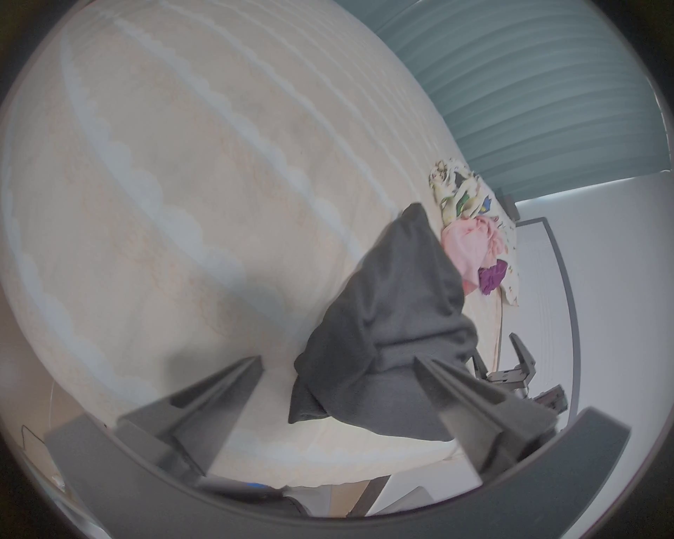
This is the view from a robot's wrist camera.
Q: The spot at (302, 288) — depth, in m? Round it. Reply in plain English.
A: The distance between the lens and the spot at (302, 288) is 0.11 m.
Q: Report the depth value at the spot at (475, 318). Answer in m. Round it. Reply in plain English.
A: Measured from the camera, the spot at (475, 318) is 0.40 m away.
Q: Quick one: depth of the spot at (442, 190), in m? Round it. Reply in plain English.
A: The spot at (442, 190) sits 0.28 m from the camera.
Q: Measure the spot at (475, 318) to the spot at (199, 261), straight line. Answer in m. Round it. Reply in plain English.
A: The estimated distance from the spot at (199, 261) to the spot at (475, 318) is 0.56 m.
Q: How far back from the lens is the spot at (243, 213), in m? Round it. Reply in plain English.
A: The spot at (243, 213) lies at roughly 0.09 m from the camera.
